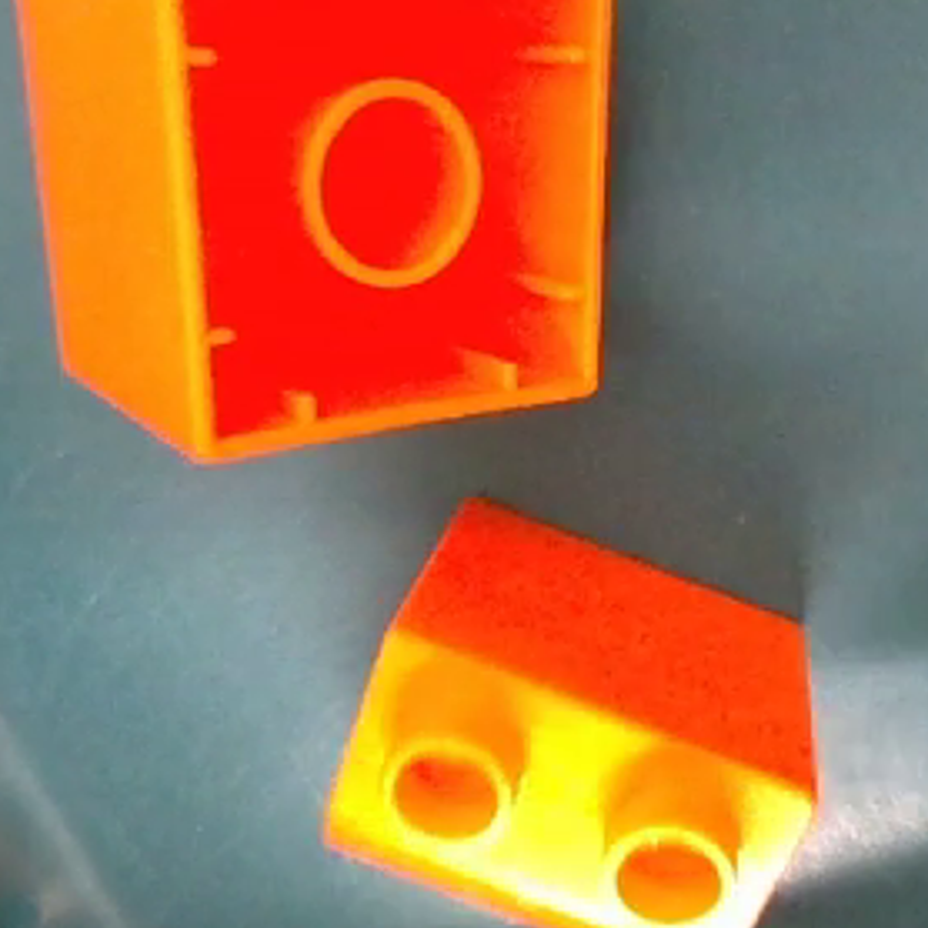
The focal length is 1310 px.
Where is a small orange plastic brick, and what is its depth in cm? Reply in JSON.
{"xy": [325, 128], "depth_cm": 8.2}
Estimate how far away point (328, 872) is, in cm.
13.3
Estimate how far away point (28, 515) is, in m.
0.122
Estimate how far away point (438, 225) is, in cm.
8.9
